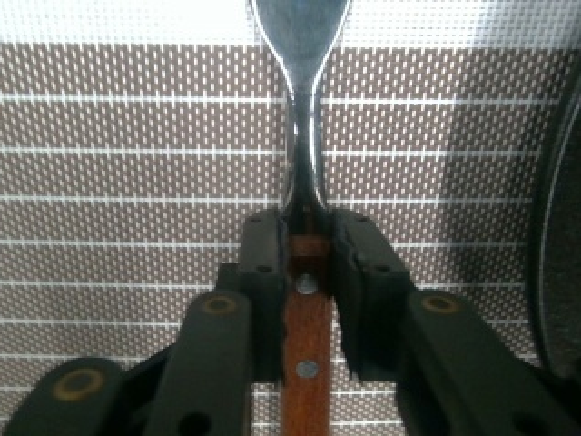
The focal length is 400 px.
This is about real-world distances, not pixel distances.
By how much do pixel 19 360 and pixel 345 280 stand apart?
0.110 m

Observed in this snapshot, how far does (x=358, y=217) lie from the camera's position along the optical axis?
9.9 centimetres

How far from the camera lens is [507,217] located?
0.108 m

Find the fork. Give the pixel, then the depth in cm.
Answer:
(304,137), 8.9 cm

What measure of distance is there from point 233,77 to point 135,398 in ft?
0.231

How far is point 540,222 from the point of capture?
3.36 inches

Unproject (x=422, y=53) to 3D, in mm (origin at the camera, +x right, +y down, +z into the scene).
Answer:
(30, -38, 93)

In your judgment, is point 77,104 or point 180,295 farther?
point 180,295

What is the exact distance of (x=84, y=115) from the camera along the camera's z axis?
0.094m

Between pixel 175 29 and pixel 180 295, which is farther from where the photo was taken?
pixel 180 295

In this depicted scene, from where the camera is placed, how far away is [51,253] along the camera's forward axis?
4.19 inches

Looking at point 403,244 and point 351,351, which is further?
point 403,244

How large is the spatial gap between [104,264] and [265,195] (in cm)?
5.1

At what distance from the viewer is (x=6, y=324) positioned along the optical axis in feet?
0.375

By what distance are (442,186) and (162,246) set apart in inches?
3.01

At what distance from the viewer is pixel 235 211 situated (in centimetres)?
10.5

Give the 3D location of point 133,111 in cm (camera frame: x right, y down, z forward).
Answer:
(-3.8, -2.6, 9.4)

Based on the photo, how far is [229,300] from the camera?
6.9cm
